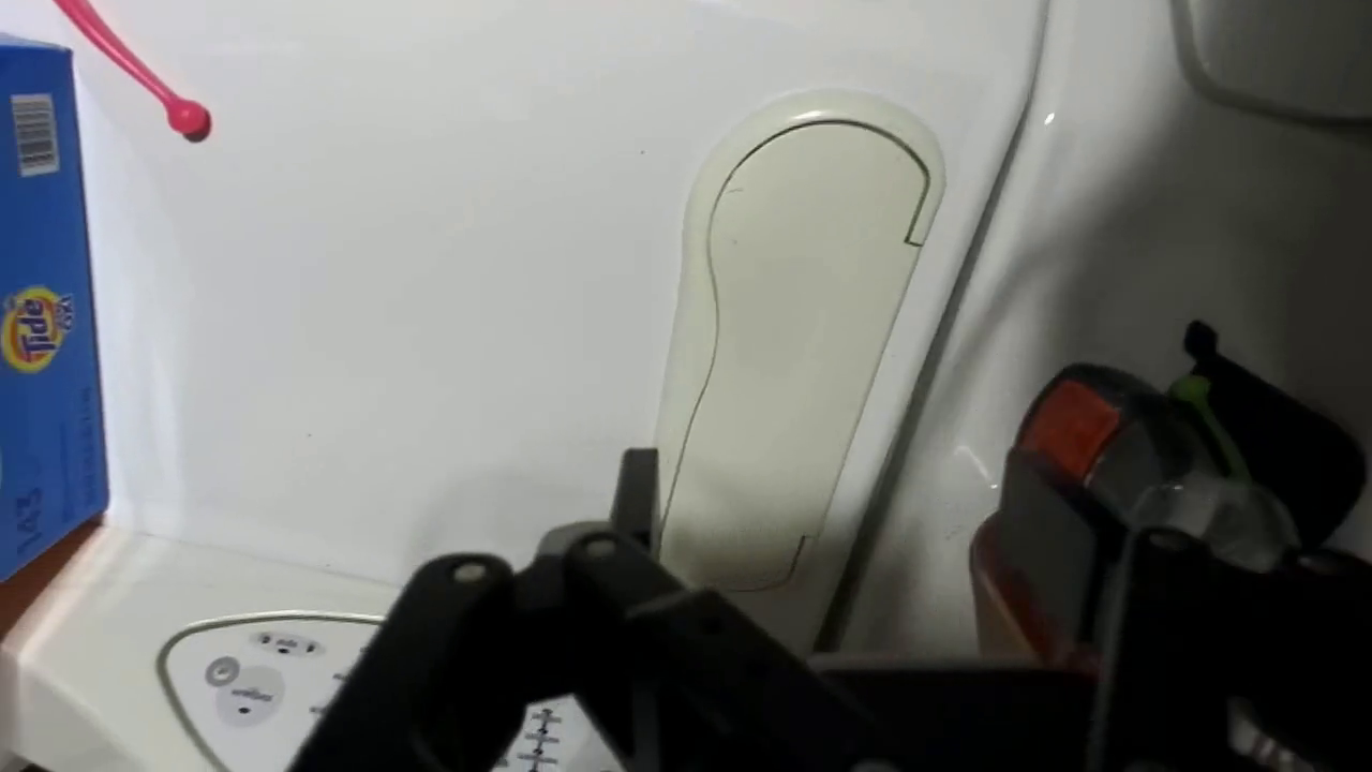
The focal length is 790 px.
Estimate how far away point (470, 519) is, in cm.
52.9
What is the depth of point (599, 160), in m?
0.438
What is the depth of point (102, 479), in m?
0.513
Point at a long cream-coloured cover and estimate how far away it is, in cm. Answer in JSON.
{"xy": [798, 331], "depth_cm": 46.6}
